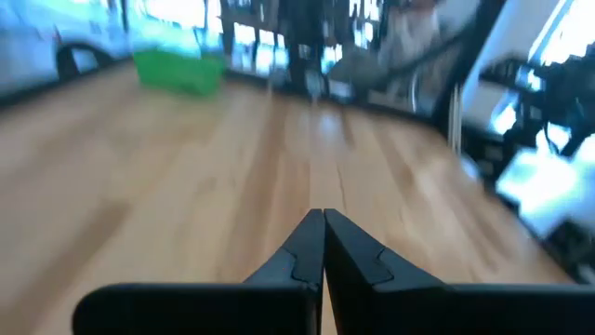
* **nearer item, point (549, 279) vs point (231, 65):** point (549, 279)
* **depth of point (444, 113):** 72 centimetres
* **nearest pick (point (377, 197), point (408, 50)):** point (377, 197)
